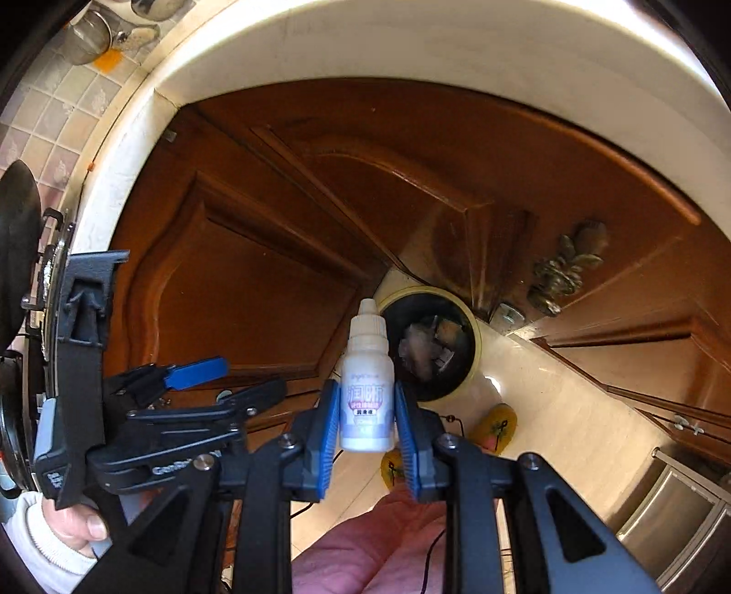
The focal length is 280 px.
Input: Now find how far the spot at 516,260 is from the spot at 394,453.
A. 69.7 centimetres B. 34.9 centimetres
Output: A. 69.7 centimetres
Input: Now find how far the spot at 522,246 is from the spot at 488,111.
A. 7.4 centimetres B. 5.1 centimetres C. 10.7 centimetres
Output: C. 10.7 centimetres
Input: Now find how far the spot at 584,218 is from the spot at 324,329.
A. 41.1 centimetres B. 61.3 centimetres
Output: B. 61.3 centimetres
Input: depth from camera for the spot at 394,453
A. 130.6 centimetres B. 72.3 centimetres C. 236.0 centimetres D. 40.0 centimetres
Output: B. 72.3 centimetres
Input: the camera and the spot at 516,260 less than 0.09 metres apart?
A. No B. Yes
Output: A. No
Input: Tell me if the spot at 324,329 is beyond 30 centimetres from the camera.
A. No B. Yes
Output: B. Yes
